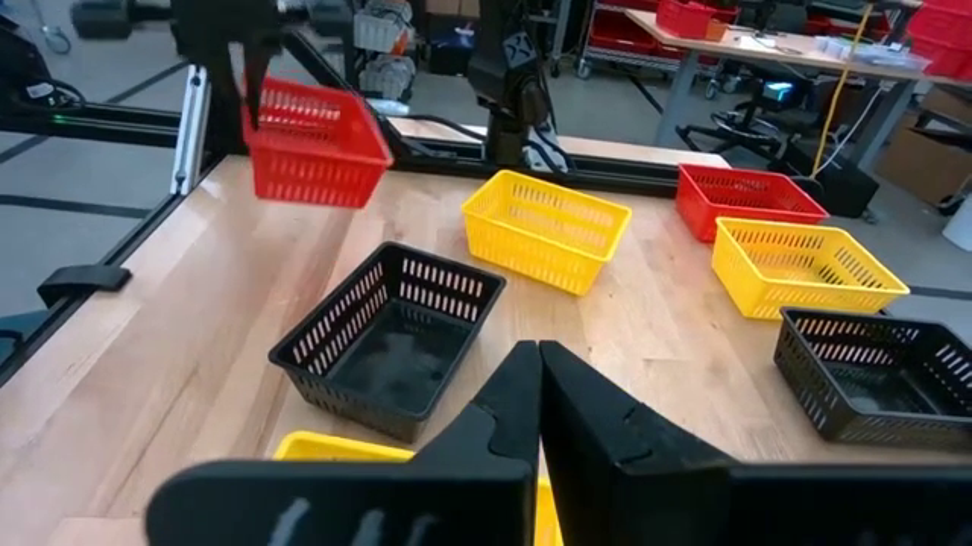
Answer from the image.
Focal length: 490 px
Should you shift left or right to be lined up with the black basket near (369, 355)? Tell me briefly.
=> Hmm, left.
How much approach distance remains between the fingertips and the black basket near (369, 355)? (Unit: mm) A rough figure will do. Answer in a sentence.
=> It's 240 mm.
Moving forward 500 mm along where it's aimed, does the hand stay short of the yellow basket near (518, 234)? Yes or no?
=> no
